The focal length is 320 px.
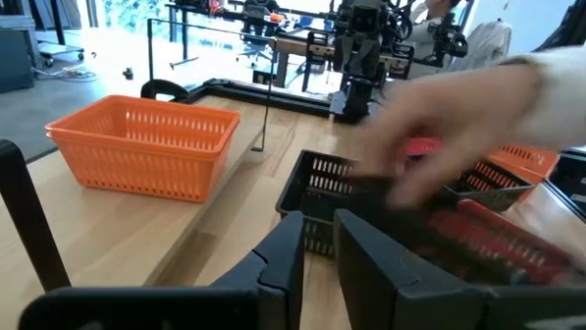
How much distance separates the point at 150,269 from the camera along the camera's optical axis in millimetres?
250

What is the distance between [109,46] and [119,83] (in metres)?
1.089

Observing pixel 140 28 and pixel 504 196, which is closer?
pixel 504 196

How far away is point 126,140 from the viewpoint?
0.275m

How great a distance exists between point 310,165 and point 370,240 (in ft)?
1.193

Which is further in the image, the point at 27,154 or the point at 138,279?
the point at 27,154

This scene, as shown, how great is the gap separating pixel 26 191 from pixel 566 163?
94.5 centimetres

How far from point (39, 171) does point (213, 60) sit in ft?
12.411

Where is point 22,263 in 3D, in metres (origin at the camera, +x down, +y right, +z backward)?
(0.074, -0.204, -0.233)

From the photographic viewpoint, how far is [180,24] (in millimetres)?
3706

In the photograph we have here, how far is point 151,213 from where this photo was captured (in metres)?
0.302

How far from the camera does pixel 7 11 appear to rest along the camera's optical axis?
353.7 cm

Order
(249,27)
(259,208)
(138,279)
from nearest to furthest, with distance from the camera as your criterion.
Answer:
(138,279)
(259,208)
(249,27)

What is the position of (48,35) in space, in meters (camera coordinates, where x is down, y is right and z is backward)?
(-1.821, -3.449, -4.400)

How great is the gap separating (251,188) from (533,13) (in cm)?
427.6

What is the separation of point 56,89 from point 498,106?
4311 millimetres

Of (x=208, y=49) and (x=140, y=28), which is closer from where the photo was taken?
(x=208, y=49)

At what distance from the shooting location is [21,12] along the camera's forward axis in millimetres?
3584

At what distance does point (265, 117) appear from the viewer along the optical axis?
678 mm

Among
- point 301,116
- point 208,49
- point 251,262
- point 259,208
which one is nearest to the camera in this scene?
point 251,262

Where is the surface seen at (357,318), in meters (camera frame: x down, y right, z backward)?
(0.039, 0.016, -0.080)

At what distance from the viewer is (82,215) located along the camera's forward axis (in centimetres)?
29.0

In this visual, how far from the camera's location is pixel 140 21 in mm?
4271
